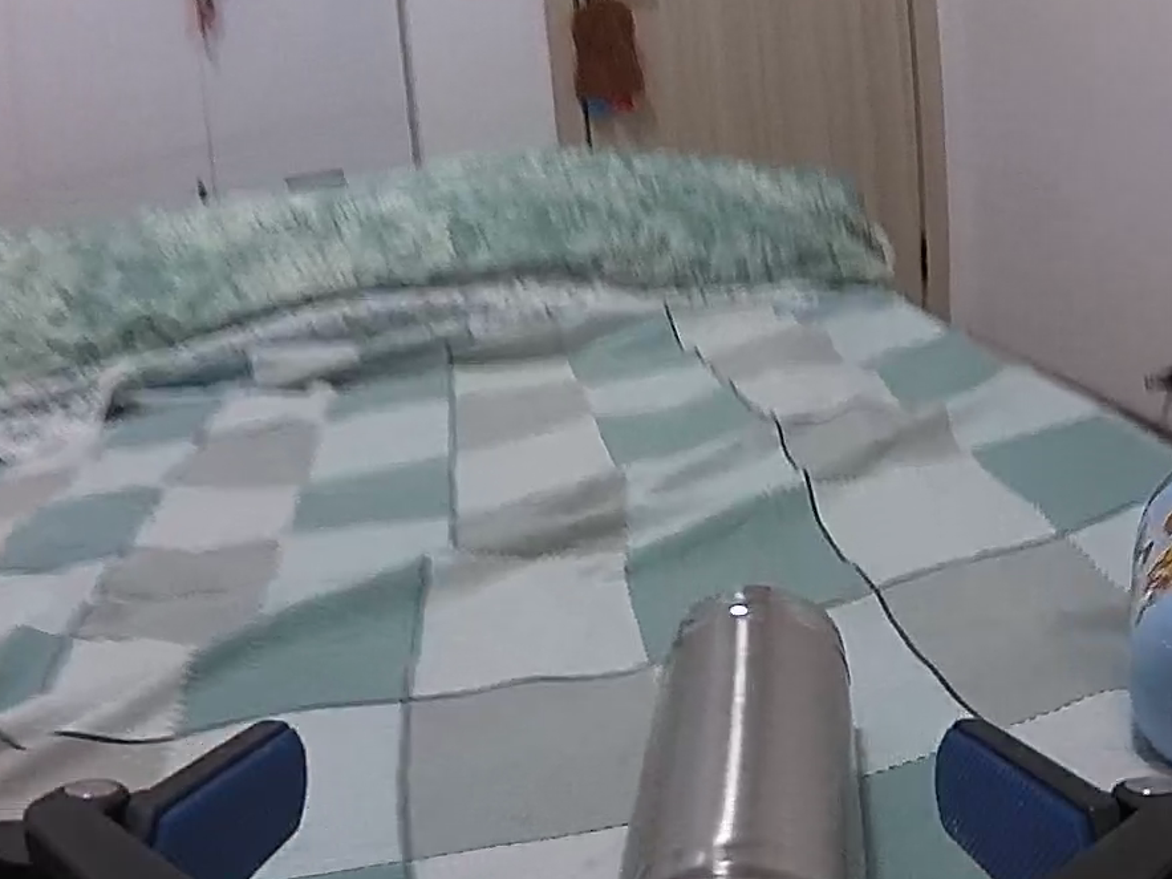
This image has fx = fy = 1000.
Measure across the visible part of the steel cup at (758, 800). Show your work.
Physical size ≈ 5.7 cm
Edge pixels: (639, 788), (862, 812)
Size in the image = √((862 - 639)² + (812 - 788)²) = 224 px
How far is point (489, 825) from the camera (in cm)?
30.5
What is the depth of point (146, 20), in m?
1.75
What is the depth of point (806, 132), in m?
2.15
